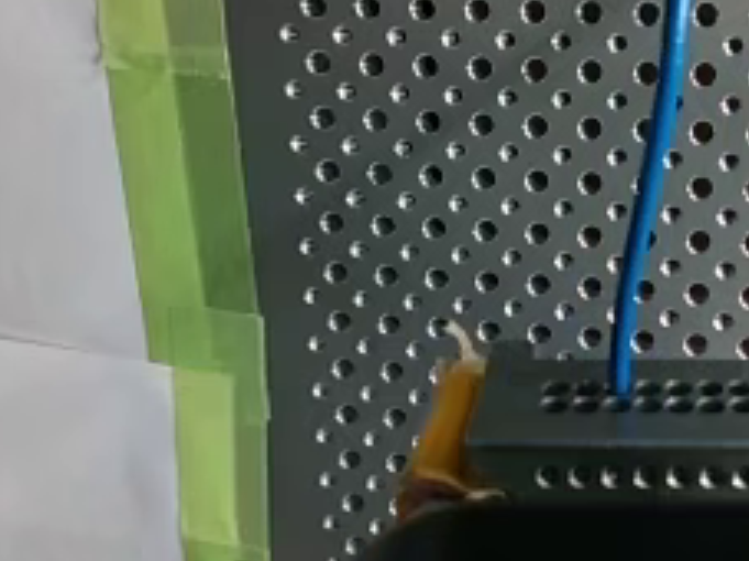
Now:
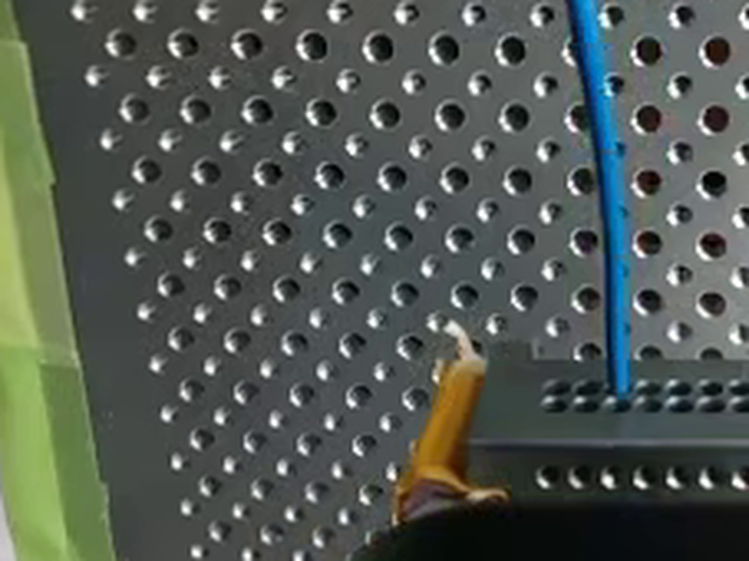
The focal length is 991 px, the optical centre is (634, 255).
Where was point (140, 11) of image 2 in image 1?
[357, 298]
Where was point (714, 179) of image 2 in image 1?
out of view
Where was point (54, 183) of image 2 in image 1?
[271, 420]
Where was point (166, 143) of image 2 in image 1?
[364, 395]
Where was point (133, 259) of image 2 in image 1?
[325, 480]
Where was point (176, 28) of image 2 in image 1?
[384, 312]
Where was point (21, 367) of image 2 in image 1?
out of view
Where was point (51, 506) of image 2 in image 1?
out of view
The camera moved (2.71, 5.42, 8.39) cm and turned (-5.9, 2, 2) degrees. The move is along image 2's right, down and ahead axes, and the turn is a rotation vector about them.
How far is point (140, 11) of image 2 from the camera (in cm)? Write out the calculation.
Match in image 1: (357, 298)
Lens distortion: small
With the camera's turn undone = (357, 298) rotated by (5.9, -2, -2) degrees = (319, 206)
Parallax in y = 206 - 11 = 195 px
Pixels from centre = 206 - 255 = -49 px
Depth = (focal length · move down - pixels from centre · move ahead) / parallax = (991 · 5.42 - (-49) · 8.39) / 195 = (5371.22 - (-411.11)) / 195 = 5782.33 / 195 = 29.7 cm
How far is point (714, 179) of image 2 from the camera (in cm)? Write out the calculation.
Match in image 1: out of view, so can't triangulate
Estimated depth ≈ 30.7 cm
